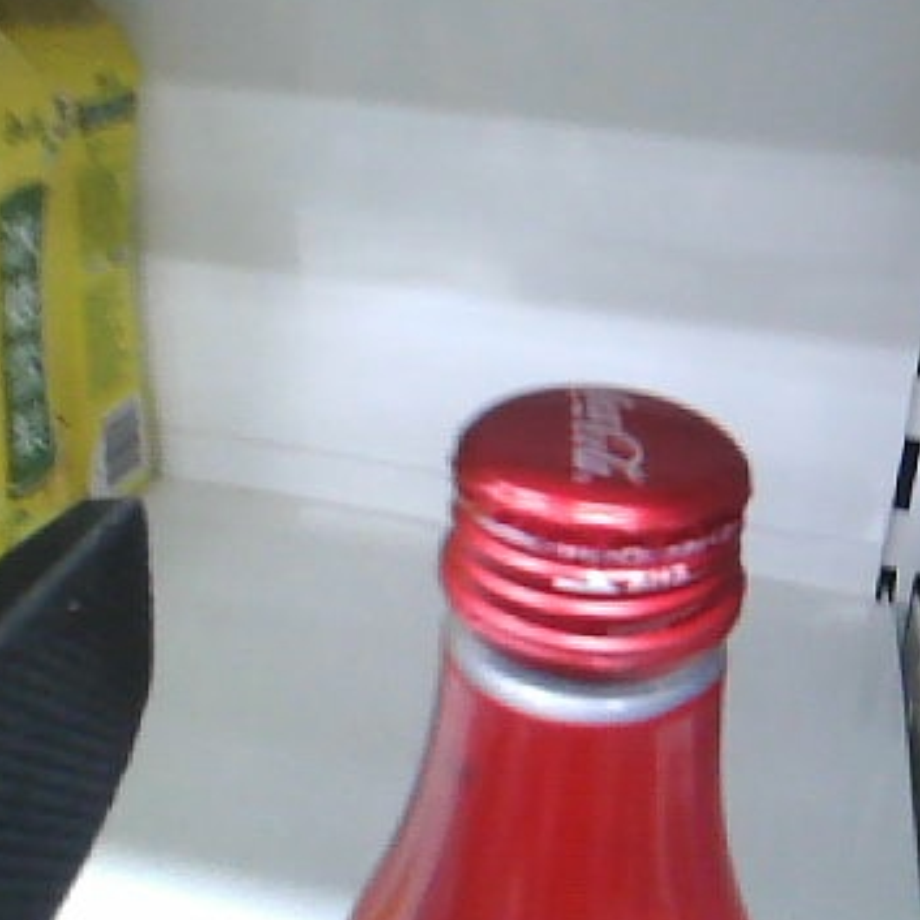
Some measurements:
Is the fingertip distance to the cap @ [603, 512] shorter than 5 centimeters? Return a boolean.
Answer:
True
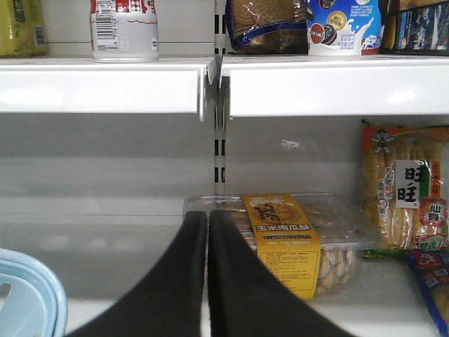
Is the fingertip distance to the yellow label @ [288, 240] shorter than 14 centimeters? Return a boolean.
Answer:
False
